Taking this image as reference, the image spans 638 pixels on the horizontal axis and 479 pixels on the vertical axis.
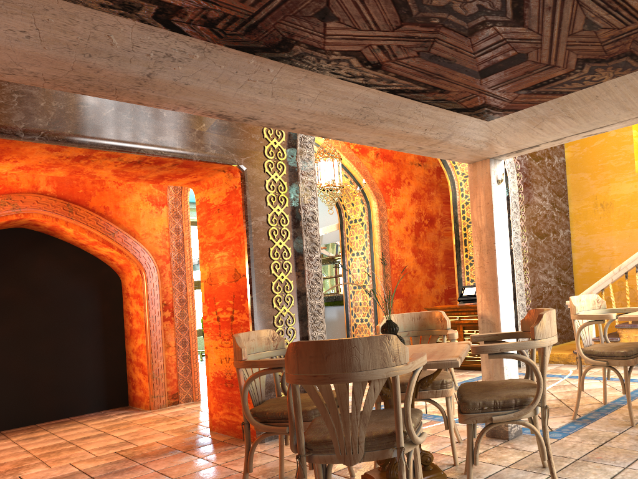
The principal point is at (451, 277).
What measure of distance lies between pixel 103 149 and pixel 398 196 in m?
7.04

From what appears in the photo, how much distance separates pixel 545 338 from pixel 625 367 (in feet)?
6.09

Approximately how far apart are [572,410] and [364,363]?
11.4 ft

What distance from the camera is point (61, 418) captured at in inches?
287

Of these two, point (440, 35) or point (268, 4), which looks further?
point (440, 35)

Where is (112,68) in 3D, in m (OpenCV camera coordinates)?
(-1.50, -0.92, 2.35)

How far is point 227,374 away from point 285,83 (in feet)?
12.1

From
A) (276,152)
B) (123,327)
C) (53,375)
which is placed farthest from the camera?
(123,327)

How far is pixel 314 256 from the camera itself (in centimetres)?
563

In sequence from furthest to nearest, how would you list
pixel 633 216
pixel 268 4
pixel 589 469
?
pixel 633 216
pixel 589 469
pixel 268 4

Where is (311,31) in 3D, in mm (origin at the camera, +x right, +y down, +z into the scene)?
(-619, -1092, 2357)

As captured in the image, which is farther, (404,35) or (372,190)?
(372,190)

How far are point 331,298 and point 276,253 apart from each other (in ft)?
23.6

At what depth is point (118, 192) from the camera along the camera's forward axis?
23.8 ft

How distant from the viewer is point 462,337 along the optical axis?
28.1 ft

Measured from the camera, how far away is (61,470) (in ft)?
15.8

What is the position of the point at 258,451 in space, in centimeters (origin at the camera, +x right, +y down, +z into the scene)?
(-172, 161, 492)

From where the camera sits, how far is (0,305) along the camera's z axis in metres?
6.87

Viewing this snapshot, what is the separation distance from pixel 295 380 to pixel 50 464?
4.06 meters

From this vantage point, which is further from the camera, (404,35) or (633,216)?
(633,216)

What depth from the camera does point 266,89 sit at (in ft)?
9.20

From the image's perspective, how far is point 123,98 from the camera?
2674 mm

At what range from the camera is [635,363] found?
15.7 feet
